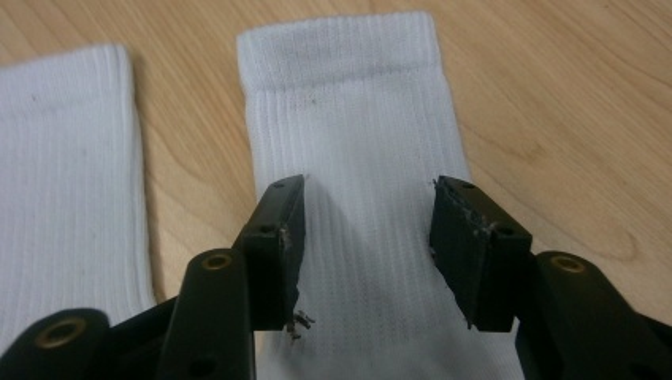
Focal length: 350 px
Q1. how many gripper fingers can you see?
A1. Two fingers

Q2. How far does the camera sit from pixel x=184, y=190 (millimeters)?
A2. It's about 117mm away.

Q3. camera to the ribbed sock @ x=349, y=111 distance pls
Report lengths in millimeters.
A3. About 122mm from the camera.

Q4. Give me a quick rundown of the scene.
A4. Two pieces of white ribbed fabric that look like socks lie on a light wood-grain surface. One is in the middle between the black gripper fingers, and the other is partly cut off at the left edge.

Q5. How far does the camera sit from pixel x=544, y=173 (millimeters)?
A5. The camera is 117mm from pixel x=544, y=173.

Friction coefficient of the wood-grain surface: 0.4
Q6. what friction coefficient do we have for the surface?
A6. The surface's friction coefficient is 0.4.

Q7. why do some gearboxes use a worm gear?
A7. A worm gear gives a large speed reduction in a compact space and often resists being driven backwards.

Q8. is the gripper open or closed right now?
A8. Open

